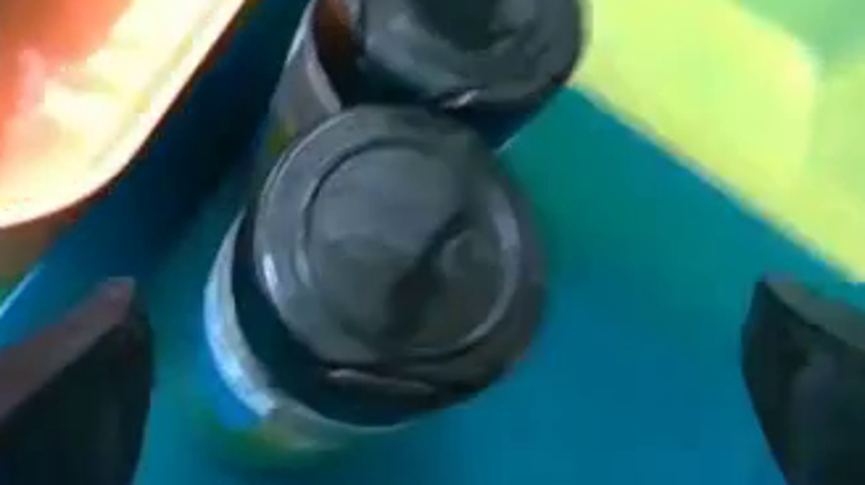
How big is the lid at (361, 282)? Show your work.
True span: about 4.3 cm
Endpoints: (256, 353), (513, 182)
Span in the image = sqrt((513 - 256)^2 + (353 - 182)^2) = 309 px
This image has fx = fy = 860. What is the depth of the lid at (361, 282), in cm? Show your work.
Depth = focal length * true span / span in the image = 860 * 4.3 / 309 = 12.0 cm
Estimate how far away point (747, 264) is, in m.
0.205
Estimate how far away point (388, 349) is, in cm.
10.9
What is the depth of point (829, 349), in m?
0.087
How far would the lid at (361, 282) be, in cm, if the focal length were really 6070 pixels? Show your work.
Depth = focal length * true span / span in the image = 6070 * 4.3 / 309 = 84.5 cm
